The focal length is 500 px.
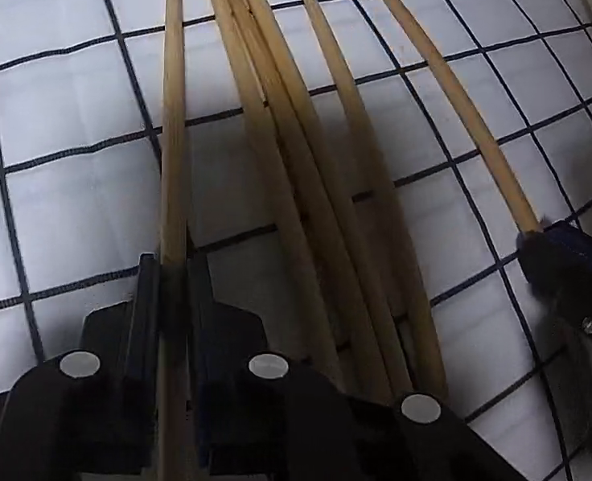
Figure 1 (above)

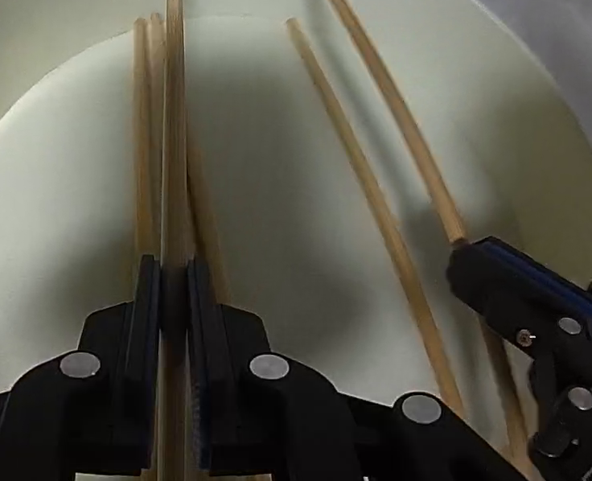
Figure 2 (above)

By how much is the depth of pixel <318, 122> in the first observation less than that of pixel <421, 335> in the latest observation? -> 1.9 inches
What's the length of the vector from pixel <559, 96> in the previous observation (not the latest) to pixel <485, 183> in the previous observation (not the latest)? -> 2.9 inches
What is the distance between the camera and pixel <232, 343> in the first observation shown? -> 3.6 inches
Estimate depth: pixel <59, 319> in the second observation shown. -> 6.0 inches
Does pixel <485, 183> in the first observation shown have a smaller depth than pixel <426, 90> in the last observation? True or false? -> True
